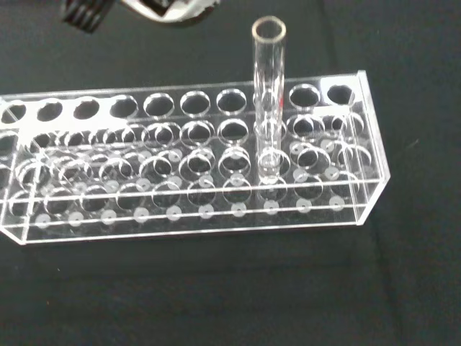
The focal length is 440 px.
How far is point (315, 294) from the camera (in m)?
0.293
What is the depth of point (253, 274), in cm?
30.2
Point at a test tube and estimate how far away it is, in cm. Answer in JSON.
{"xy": [269, 30], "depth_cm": 21.6}
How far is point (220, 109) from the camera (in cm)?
28.7
